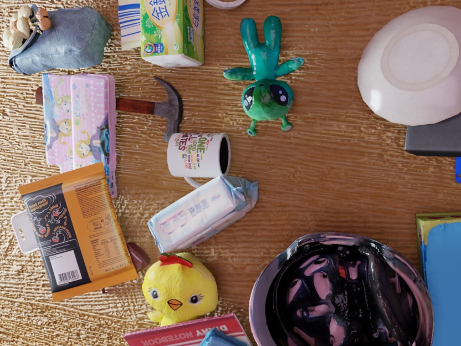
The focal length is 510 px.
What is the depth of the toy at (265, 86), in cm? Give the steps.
Edges: (272, 15), (250, 136)
Actual span ≈ 19.9 cm
Apparent span = √((272 - 250)² + (136 - 15)²) = 123 px
Depth = focal length · actual span / apparent span = 510 · 19.9 / 123 = 82.5 cm
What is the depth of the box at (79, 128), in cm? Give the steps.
Edges: (111, 76), (111, 196)
Actual span ≈ 22.3 cm
Apparent span = 196 - 76 = 120 px
Depth = focal length · actual span / apparent span = 510 · 22.3 / 120 = 94.8 cm
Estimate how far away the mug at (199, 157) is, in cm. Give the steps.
Edges: (167, 160), (230, 160)
Actual span ≈ 10.9 cm
Apparent span = 230 - 167 = 63 px
Depth = focal length · actual span / apparent span = 510 · 10.9 / 63 = 88.2 cm
